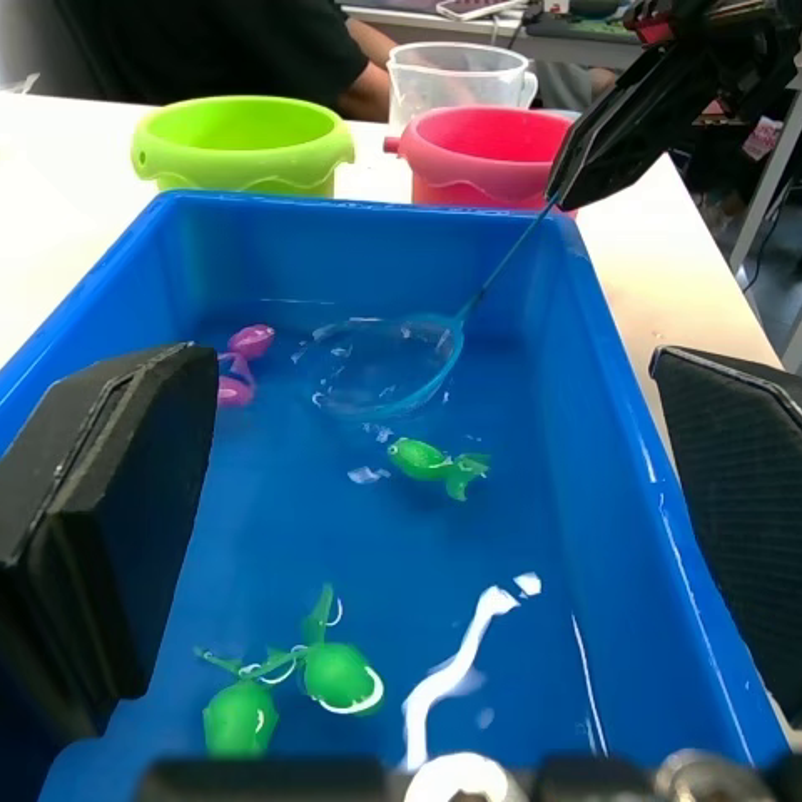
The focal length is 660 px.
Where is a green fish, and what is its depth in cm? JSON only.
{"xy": [421, 460], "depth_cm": 25.2}
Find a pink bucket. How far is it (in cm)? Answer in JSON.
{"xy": [455, 171], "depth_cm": 32.2}
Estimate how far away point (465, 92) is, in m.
0.508
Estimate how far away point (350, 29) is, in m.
0.992
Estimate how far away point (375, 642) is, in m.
0.204
